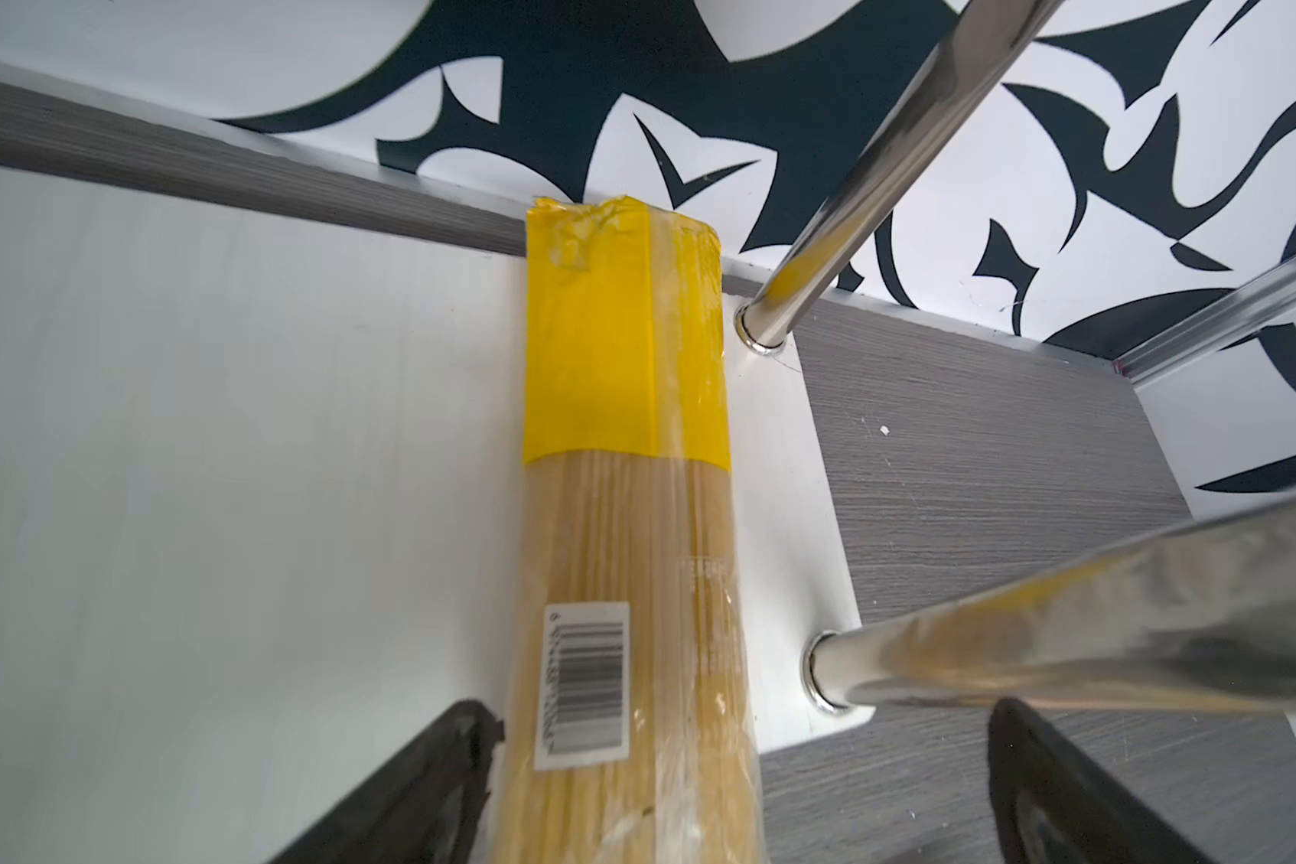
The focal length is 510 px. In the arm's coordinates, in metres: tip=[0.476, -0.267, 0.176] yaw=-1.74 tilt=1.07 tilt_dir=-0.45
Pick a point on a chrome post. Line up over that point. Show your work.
Chrome post: at (971, 59)
Where the gripper would land: (631, 745)
Gap right in the image ≈ 0.057 m
Gap up in the image ≈ 0.171 m
Image right, in the arm's axes = (cos(yaw), sin(yaw)) = (cos(-1.74), sin(-1.74)) = (-0.168, -0.986)
Image up, in the arm's axes = (-sin(yaw), cos(yaw)) = (0.986, -0.168)
Move = gap right × image right + gap up × image up = 0.057 × (-0.168, -0.986) + 0.171 × (0.986, -0.168) = (0.159, -0.085) m
Target = tip + move = (0.476, -0.267) + (0.159, -0.085) = (0.635, -0.352) m
Distance to move = √(0.159² + (-0.085)²) = 0.180 m
Lined up already (within 0.02 m)? 0.180 ≥ 0.02, so no
